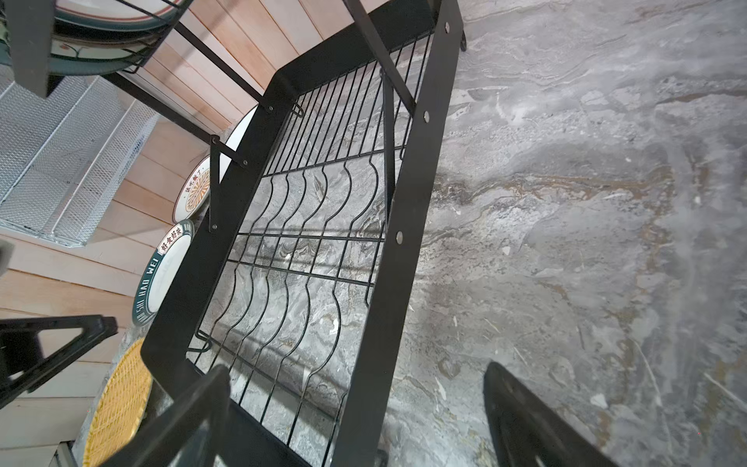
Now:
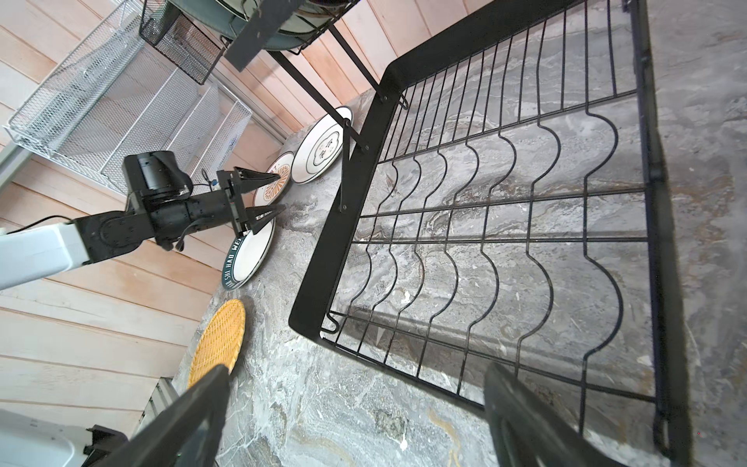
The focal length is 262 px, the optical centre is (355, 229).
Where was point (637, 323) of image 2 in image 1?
[586, 351]
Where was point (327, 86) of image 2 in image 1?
[251, 75]
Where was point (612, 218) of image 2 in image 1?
[551, 220]
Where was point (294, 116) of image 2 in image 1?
[219, 111]
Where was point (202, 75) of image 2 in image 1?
hidden
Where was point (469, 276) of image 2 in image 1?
hidden
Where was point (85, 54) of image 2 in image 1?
out of view
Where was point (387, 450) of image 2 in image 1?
out of view
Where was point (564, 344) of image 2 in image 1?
hidden
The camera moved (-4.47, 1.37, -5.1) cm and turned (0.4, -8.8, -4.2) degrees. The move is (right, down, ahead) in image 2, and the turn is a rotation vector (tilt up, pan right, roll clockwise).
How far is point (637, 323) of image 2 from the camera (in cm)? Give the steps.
In image 1: (586, 351)
Lens distortion: small
With the camera's turn undone = (586, 351) rotated by (-0.4, 8.8, 4.2) degrees = (658, 395)
Parallax in y = 395 - 323 = 72 px
Pixels from centre = 395 - 229 = 166 px
Depth = (focal length * move down - pixels from centre * move ahead) / parallax = (262 * 1.37 - 166 * (-5.1)) / 72 = (358.94 - (-846.6)) / 72 = 1205.54 / 72 = 16.7 cm
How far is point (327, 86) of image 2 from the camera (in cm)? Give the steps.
In image 1: (251, 75)
Lens distortion: small, but non-square pixels can throw off triangulation
Depth: about 67.3 cm
